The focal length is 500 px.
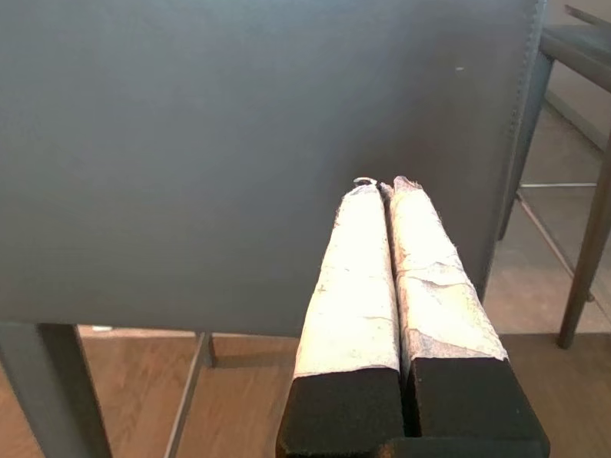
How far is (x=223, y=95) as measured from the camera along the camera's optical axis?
0.848 feet

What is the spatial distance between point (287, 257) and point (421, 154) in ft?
0.346

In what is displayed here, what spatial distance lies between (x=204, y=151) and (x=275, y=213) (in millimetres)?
54

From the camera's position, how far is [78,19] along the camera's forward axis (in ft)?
0.809

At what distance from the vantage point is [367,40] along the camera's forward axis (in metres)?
0.234

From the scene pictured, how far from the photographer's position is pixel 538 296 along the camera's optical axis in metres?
1.185

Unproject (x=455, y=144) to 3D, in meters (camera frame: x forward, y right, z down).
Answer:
(0.258, 0.079, -0.044)

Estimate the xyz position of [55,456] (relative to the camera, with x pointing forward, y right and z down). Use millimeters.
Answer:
(492, -236, 216)

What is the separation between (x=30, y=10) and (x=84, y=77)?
0.121ft

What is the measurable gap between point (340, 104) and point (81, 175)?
0.513ft

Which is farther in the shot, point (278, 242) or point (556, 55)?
point (556, 55)

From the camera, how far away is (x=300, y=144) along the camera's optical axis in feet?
0.881

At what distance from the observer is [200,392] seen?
38.88 inches

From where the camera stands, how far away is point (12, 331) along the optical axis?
1.313ft

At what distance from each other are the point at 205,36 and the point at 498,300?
3.640 feet

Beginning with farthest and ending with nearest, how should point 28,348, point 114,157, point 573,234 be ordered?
point 573,234
point 28,348
point 114,157

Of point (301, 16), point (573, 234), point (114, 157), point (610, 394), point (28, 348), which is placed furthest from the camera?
point (573, 234)

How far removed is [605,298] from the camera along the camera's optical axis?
116.7cm

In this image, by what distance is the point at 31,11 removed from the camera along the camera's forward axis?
0.247 meters

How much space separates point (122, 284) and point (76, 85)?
0.138m

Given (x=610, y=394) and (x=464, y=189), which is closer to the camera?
(x=464, y=189)

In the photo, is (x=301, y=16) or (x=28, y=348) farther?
(x=28, y=348)

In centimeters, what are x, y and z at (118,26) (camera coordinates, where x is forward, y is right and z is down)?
(24.6, -8.9, -9.7)
